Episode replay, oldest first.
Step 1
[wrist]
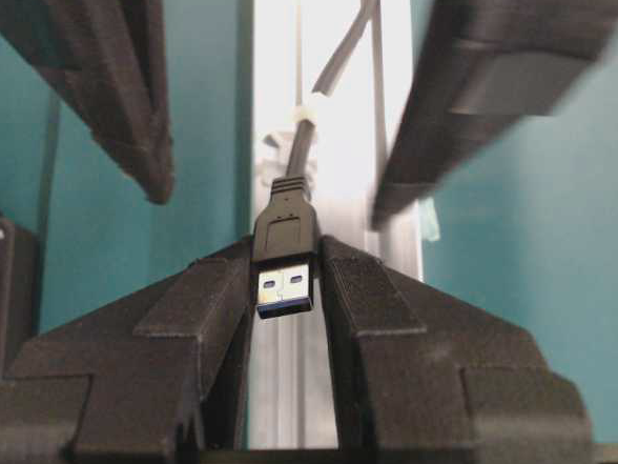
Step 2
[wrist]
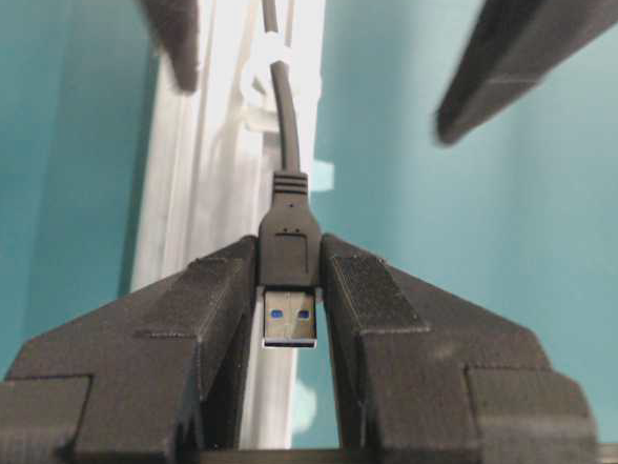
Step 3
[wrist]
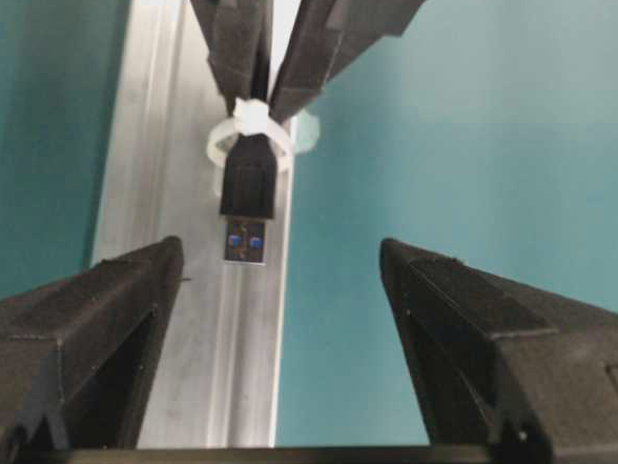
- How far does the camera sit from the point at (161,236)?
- 8.2 inches.
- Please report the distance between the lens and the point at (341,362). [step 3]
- 8.9 inches.
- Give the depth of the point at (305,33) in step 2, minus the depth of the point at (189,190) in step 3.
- 2.1 inches.
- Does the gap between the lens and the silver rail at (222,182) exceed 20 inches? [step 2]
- No.
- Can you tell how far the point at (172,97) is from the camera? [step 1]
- 10.8 inches.
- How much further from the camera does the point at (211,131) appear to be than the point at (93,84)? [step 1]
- 6.3 inches.
